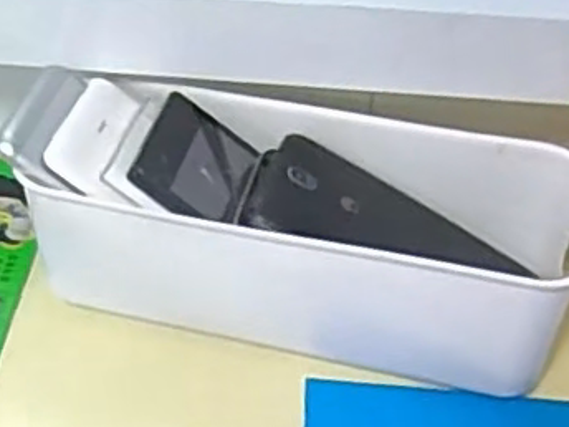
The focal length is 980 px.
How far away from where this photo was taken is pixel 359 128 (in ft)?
1.55

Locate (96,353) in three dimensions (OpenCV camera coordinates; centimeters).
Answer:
(-8.6, 6.4, 44.7)

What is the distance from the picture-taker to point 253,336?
452 millimetres

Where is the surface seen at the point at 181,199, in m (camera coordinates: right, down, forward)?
(-0.046, -0.006, 0.429)

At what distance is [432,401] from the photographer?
443mm

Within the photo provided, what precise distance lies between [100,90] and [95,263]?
83 mm

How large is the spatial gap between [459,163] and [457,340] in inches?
3.60

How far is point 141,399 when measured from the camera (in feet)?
1.41

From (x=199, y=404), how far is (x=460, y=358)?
0.372ft

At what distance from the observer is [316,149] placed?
18.56 inches

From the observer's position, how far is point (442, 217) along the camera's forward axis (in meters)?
0.48

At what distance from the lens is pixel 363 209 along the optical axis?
44.9 cm

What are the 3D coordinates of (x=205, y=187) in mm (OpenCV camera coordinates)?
(-36, -12, 444)

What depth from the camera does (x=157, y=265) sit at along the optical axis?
0.45 m

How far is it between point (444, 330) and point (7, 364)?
19.3 centimetres

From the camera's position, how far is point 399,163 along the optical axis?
0.48m
